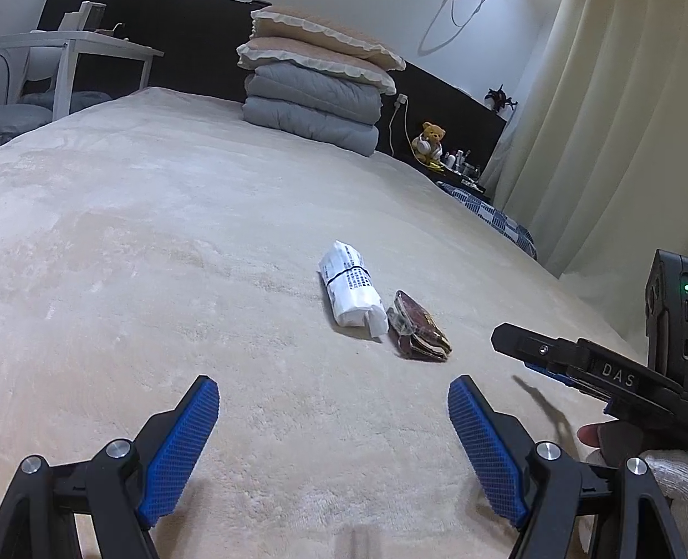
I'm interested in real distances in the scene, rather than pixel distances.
From the spot at pixel (567,124) to the spot at pixel (373,46) it is 1.2 m.
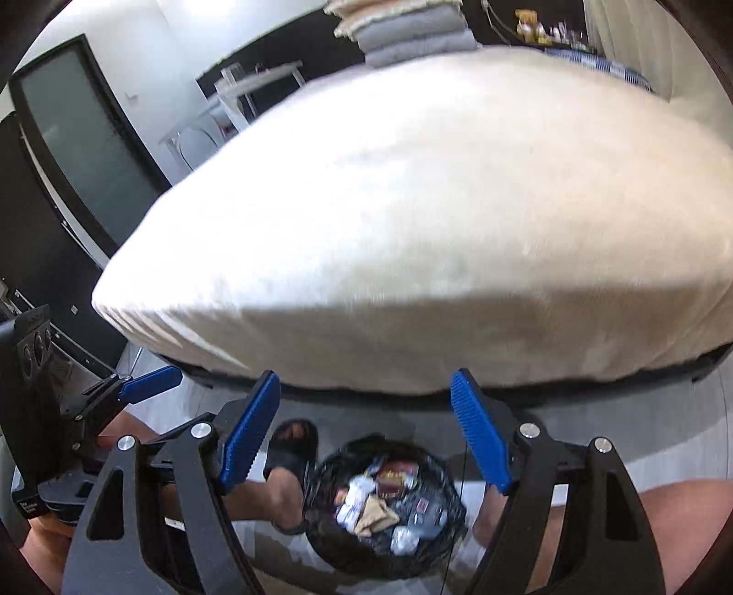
From the spot at pixel (248,75) to the spot at pixel (558,181) it is 2.3 m.
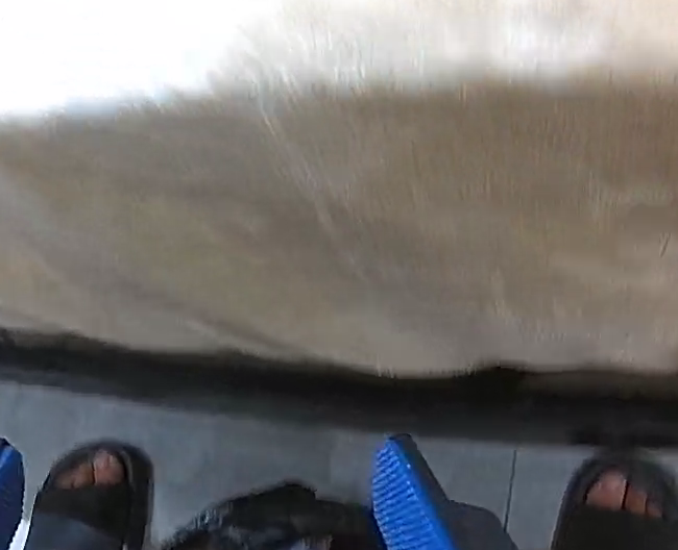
From the spot at pixel (177,25) to the spot at pixel (141,483) it is 0.5 m.
